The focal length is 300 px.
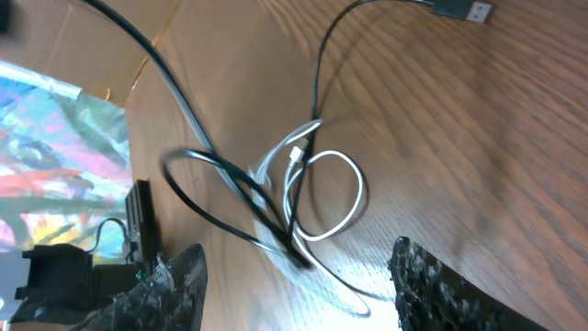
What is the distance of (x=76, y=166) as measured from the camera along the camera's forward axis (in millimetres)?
917

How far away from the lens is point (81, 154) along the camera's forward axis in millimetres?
896

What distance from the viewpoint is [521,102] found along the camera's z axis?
195mm

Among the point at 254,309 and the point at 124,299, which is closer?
the point at 124,299

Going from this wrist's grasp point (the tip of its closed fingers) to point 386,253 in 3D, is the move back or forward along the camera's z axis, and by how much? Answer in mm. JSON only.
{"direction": "forward", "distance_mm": 138}

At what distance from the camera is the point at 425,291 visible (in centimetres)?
7.3

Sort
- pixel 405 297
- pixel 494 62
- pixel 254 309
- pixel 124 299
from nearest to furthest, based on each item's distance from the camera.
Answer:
pixel 124 299
pixel 405 297
pixel 494 62
pixel 254 309

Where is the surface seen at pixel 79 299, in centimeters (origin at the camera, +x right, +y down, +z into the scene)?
(-27.0, 17.2, 37.7)

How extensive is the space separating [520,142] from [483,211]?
50 millimetres

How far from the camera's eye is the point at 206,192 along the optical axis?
43.2 centimetres

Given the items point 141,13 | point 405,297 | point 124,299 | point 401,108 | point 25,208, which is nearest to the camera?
point 124,299

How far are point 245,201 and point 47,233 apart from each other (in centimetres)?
107.5

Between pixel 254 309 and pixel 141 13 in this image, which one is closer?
pixel 254 309

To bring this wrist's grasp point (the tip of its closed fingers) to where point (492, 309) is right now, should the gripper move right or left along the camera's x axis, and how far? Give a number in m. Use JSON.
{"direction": "right", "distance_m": 0.037}

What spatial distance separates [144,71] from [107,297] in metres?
0.576

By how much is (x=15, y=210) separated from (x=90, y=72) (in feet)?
1.824

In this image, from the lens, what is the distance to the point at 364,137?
10.68 inches

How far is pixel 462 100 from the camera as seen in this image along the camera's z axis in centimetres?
22.0

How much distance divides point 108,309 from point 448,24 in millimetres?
284

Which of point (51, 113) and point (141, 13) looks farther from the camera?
point (51, 113)

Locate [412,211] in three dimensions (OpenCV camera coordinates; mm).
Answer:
(93, 36, 227)

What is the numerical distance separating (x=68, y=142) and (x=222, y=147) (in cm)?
69.1

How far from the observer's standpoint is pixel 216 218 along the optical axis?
0.401 m

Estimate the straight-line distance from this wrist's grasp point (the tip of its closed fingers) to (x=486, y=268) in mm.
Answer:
158

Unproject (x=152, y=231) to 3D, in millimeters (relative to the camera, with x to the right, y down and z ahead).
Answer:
(-236, 114, 503)

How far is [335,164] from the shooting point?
11.28 inches

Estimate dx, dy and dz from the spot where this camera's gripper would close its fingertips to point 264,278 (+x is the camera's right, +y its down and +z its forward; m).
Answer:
(-0.029, 0.086, 0.222)
